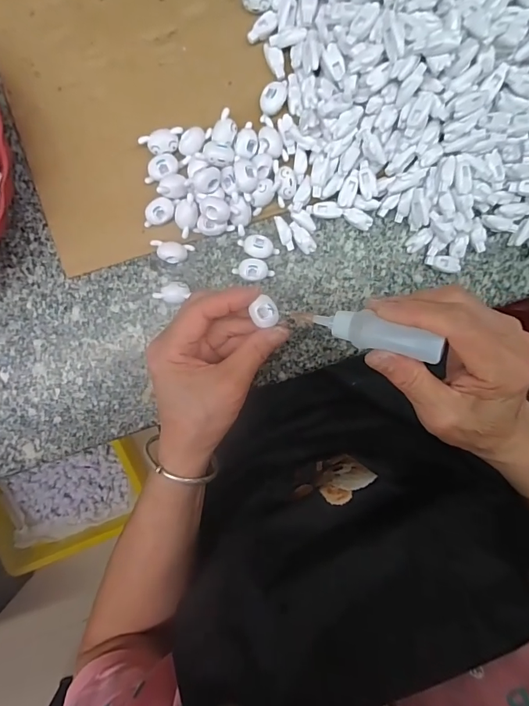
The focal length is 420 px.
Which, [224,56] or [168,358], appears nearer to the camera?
[168,358]

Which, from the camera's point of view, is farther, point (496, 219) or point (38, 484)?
point (38, 484)

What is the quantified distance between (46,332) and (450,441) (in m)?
0.330

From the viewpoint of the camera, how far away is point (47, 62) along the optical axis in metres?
0.338

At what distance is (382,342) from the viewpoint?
23.4 centimetres

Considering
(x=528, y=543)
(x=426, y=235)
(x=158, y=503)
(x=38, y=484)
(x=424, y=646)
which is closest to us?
(x=424, y=646)

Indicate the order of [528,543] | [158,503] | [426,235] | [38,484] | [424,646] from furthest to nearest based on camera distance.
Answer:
[38,484] > [426,235] > [158,503] > [528,543] > [424,646]

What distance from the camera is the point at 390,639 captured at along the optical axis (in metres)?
0.227

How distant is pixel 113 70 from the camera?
0.338 metres

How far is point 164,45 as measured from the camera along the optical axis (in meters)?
0.338

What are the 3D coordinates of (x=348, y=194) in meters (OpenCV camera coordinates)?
(0.067, -0.125, 0.336)

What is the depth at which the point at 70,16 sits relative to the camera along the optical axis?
1.097ft

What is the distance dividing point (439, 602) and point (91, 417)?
30.0 centimetres

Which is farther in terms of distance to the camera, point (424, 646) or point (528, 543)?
point (528, 543)

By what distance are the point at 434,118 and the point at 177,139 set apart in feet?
0.632

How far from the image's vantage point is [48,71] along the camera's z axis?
33.8 centimetres

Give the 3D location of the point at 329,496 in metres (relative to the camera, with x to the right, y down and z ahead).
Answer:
(0.048, 0.106, 0.313)

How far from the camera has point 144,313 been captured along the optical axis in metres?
0.365

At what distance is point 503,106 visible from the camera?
307mm

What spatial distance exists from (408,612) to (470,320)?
0.165m

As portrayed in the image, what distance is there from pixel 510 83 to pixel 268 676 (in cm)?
41.5

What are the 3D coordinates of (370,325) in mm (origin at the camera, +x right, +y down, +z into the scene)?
(59, -15, 234)

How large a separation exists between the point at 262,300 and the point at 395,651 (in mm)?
214
